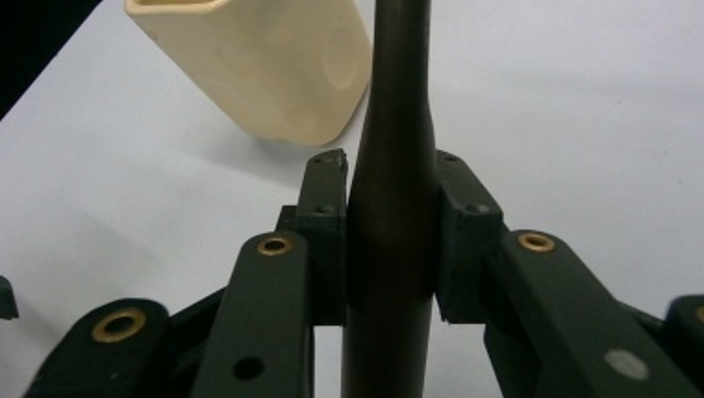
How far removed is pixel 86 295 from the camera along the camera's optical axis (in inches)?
10.53

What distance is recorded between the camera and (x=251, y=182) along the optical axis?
260mm

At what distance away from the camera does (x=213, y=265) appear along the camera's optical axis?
0.785ft

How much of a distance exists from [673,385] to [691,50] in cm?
22.0

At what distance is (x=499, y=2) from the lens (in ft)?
0.836

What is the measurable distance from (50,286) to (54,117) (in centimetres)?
19.7

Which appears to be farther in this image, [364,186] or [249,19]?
[249,19]

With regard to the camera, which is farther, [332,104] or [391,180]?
[332,104]

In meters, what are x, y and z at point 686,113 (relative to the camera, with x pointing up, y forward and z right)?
(0.039, 0.182, 0.154)

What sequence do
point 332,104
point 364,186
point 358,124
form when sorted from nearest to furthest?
point 364,186 < point 332,104 < point 358,124

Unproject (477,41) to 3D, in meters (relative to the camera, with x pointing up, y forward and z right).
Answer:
(0.098, 0.247, 0.078)

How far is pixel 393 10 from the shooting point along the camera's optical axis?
0.077 m

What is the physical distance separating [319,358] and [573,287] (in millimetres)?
151

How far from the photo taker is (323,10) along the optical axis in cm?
19.5

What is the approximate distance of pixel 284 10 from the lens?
175 millimetres

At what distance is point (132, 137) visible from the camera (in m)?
0.331

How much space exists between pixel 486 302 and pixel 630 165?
148mm
